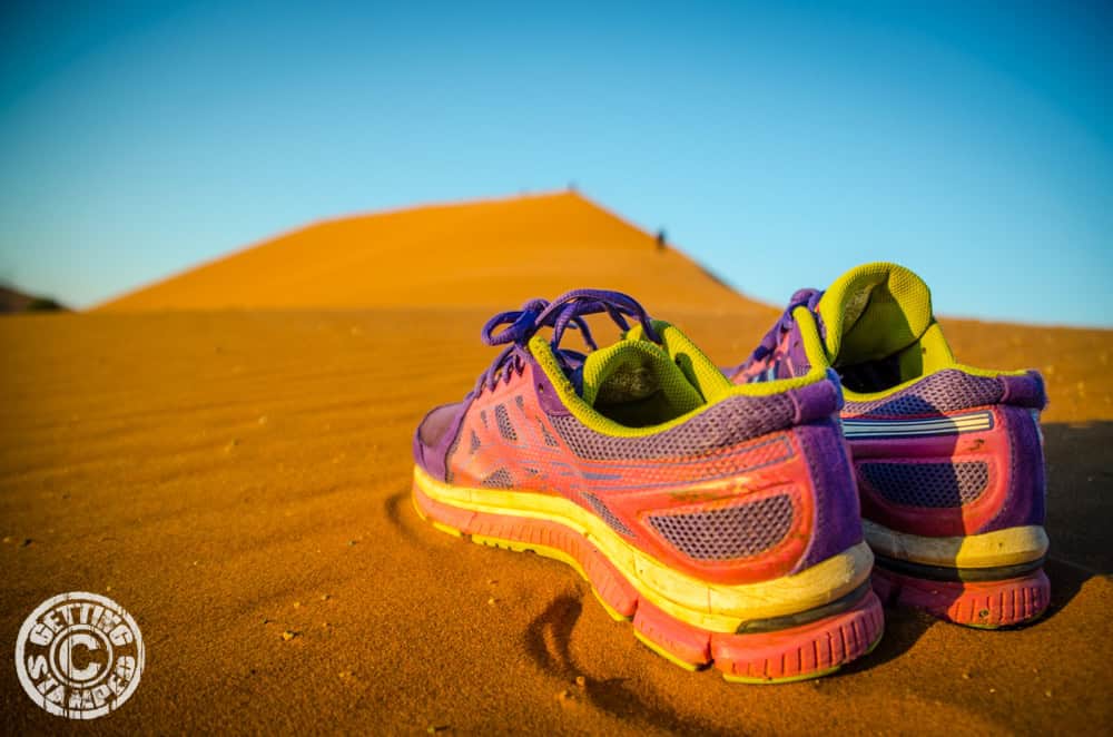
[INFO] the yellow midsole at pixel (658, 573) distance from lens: 11.4 inches
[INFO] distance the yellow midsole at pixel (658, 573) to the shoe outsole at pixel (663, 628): 0.9 inches
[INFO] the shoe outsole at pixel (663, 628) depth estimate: 11.2 inches
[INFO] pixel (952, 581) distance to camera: 11.9 inches
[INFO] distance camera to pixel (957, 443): 11.9 inches
